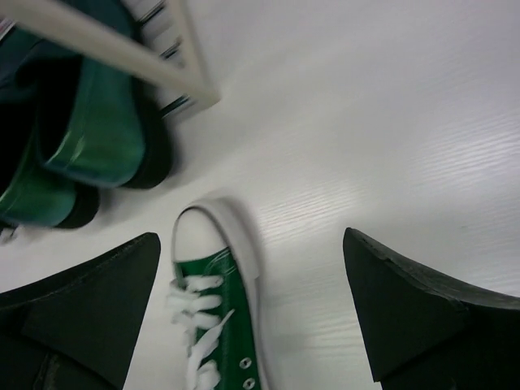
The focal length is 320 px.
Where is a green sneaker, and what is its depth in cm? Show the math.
Location: (214, 296)
Endpoints: (168, 303), (259, 291)
Size in pixels = sqrt((259 - 168)^2 + (303 - 291)^2) = 92 px
True size: about 8.6 cm
Distance = focal length * true size / size in pixels = 320 * 8.6 / 92 = 29.9 cm
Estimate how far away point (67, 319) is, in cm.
7.9
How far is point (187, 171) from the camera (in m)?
0.36
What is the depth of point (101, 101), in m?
0.28
